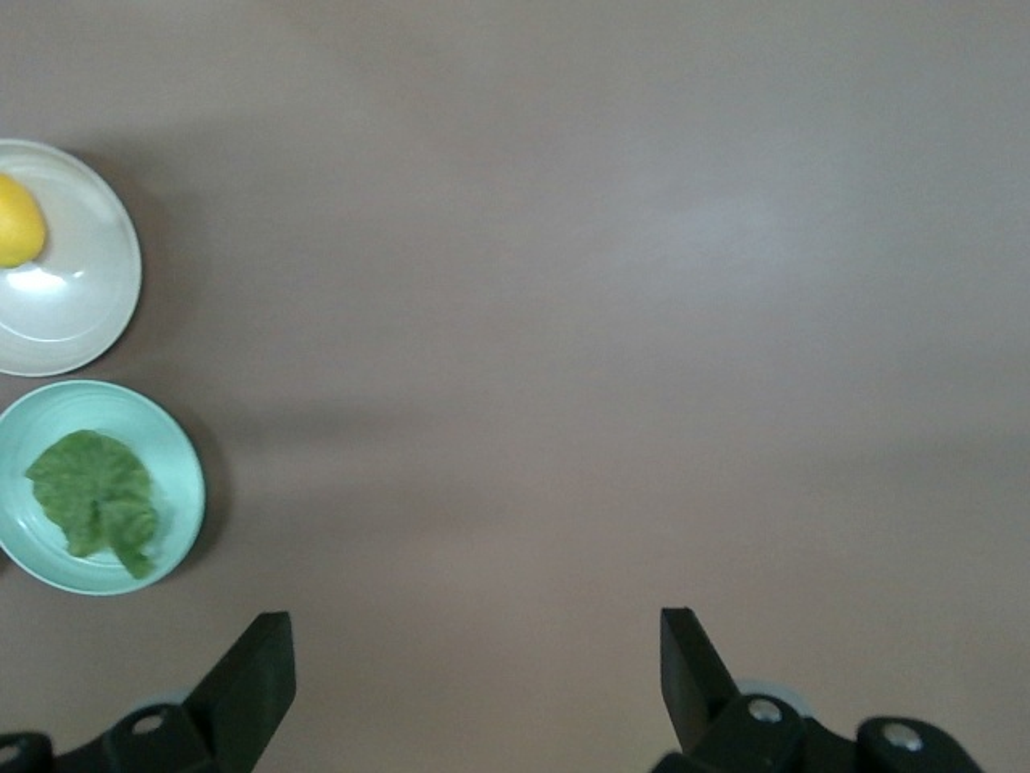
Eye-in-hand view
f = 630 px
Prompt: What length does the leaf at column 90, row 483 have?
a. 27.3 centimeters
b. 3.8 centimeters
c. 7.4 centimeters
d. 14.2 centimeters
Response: d

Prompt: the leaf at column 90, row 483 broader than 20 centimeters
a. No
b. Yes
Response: a

